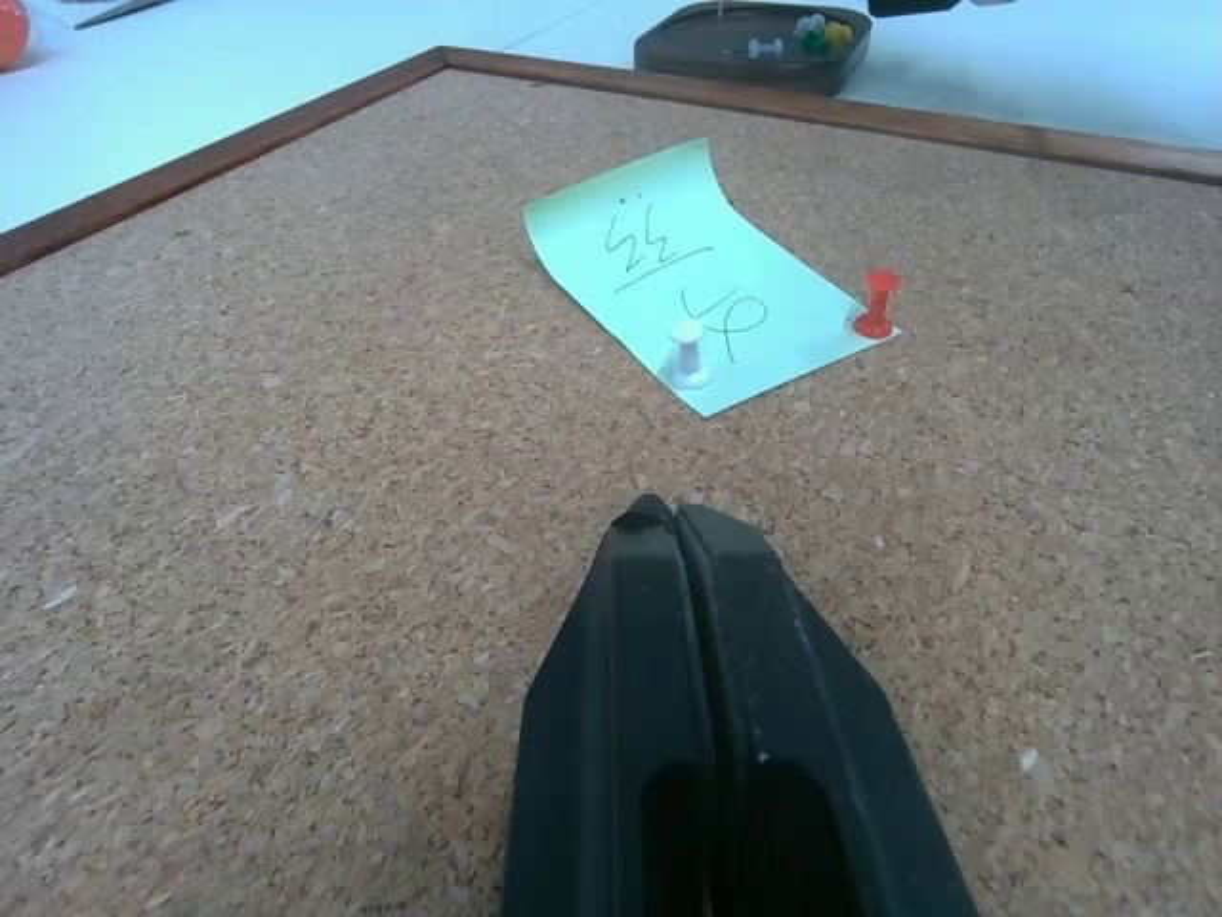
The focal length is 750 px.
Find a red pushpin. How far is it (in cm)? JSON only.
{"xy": [884, 281], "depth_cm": 14.9}
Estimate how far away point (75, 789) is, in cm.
9.0
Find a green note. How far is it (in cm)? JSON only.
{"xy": [646, 243], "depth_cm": 17.9}
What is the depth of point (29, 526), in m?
0.122
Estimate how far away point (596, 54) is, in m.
0.342
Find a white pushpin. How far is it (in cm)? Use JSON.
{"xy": [690, 373], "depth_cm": 14.4}
